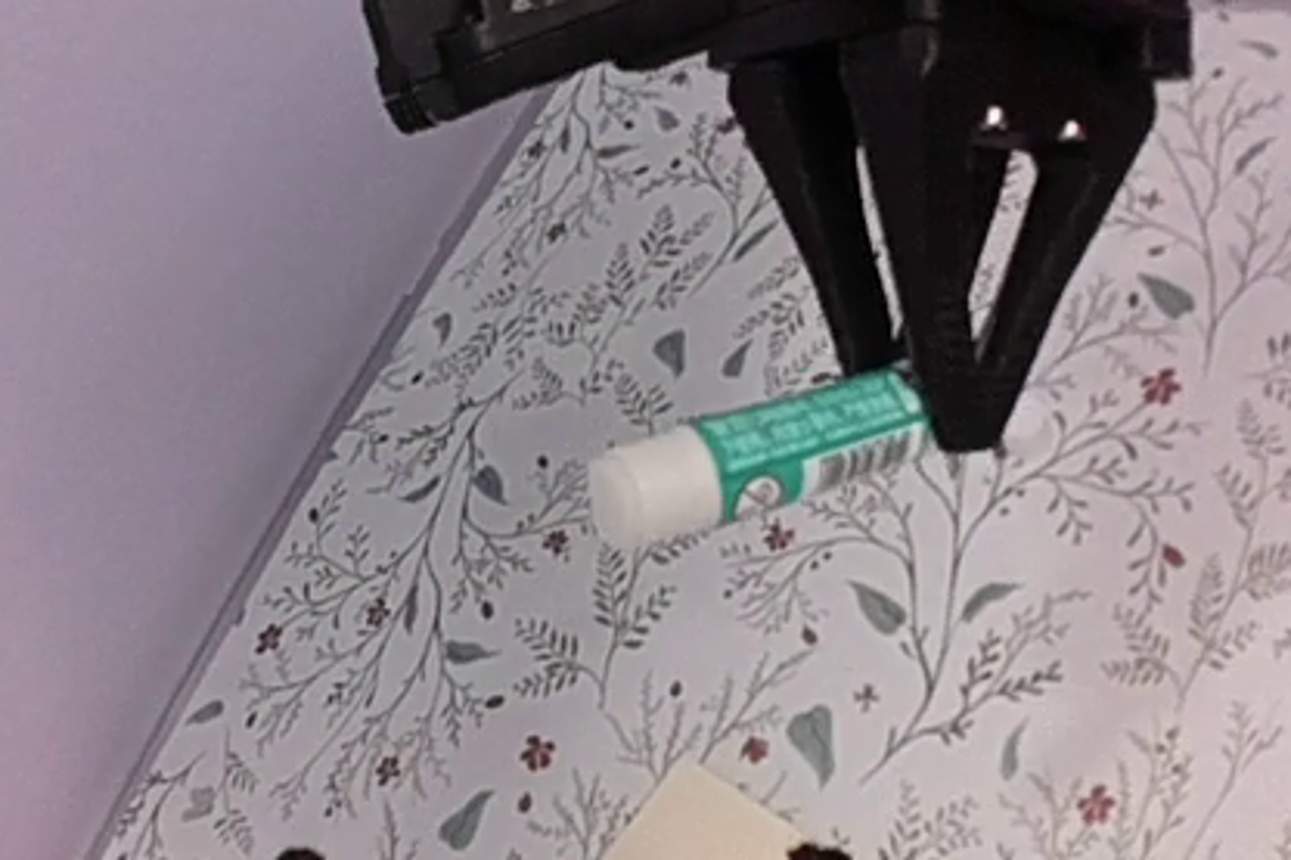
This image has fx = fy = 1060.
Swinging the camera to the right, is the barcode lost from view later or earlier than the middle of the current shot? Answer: later
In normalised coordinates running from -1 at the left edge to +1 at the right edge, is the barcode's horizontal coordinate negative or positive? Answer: positive
